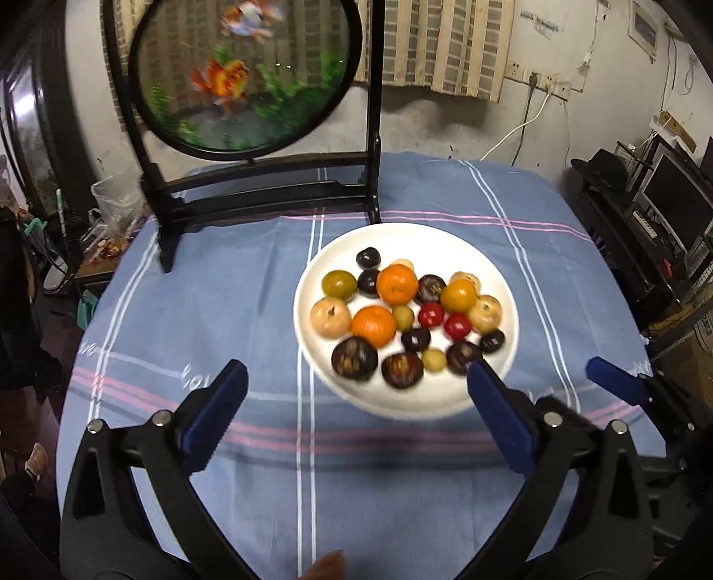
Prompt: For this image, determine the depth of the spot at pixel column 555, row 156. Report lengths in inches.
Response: About 35.7 inches

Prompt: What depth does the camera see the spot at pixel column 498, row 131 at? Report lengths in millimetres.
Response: About 869 millimetres

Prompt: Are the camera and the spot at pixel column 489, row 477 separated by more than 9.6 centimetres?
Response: Yes

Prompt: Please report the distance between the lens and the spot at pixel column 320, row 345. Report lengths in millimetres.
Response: About 283 millimetres

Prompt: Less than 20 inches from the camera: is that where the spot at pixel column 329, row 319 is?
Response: Yes

